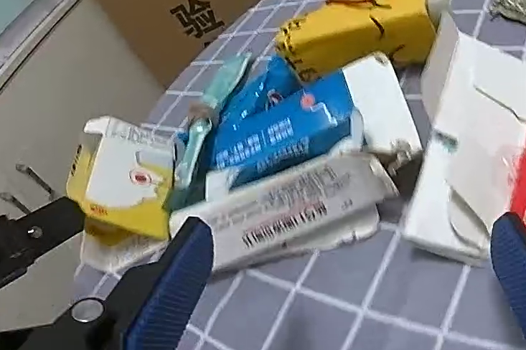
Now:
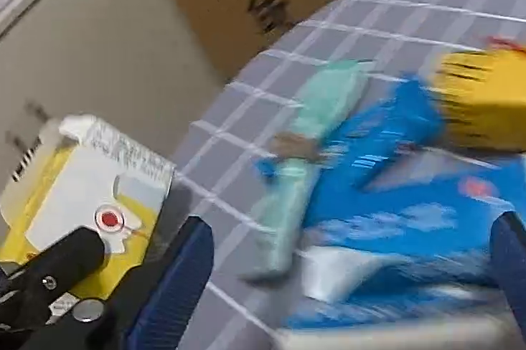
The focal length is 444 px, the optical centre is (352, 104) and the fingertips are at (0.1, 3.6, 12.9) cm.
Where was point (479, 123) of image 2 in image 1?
[306, 58]
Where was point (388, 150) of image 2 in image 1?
[262, 100]
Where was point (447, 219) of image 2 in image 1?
[287, 129]
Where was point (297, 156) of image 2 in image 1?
[200, 118]
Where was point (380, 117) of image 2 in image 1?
[258, 82]
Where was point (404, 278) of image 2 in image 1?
[260, 173]
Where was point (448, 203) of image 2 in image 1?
[288, 118]
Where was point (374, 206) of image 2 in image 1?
[246, 136]
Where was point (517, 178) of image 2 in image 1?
[333, 86]
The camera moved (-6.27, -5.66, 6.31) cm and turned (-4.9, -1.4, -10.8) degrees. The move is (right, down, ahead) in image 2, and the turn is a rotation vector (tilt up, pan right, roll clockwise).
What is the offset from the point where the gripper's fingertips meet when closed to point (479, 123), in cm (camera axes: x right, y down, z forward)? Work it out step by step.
In image 1: (306, 58)
Lens distortion: small
With the camera's turn undone = (306, 58) rotated by (4.9, 1.4, 10.8) degrees = (329, 13)
Parallax in x = 329 − 479 = -150 px
Pixels from centre = 329 − 352 = -23 px
Depth = (focal length × move right − pixels from centre × move ahead) ÷ parallax = (444 × (-6.27) − (-23) × 6.31) ÷ (-150) = (-2783.88 − (-145.13)) ÷ (-150) = -2638.75 ÷ (-150) = 17.6 cm
Right of the camera ≈ 5.2 cm
Down from the camera ≈ 0.8 cm
Offset = (right, down, depth) − fingertips = (5.2, 0.8, 17.6) − (0.1, 3.6, 12.9) = (5.1, -2.8, 4.7) cm
Between the fingers? no
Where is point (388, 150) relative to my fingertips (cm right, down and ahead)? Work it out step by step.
In image 1: (262, 100)
Lens distortion: small
With the camera's turn undone = (262, 100) rotated by (4.9, 1.4, 10.8) degrees = (279, 46)
Parallax in x = 279 − 388 = -109 px
Pixels from centre = 279 − 352 = -73 px
Depth = (focal length × move right − pixels from centre × move ahead) ÷ parallax = (444 × (-6.27) − (-73) × 6.31) ÷ (-109) = (-2783.88 − (-460.63)) ÷ (-109) = -2323.25 ÷ (-109) = 21.3 cm
Right of the camera = (x − centre x) × depth ÷ focal length = (388 − 352) × 21.3 ÷ 444 = 1.7 cm
Down from the camera = (y − centre y) × depth ÷ focal length = (150 − 104) × 21.3 ÷ 444 = 2.2 cm
Offset = (right, down, depth) − fingertips = (1.7, 2.2, 21.3) − (0.1, 3.6, 12.9) = (1.6, -1.4, 8.4) cm
Between the fingers? no
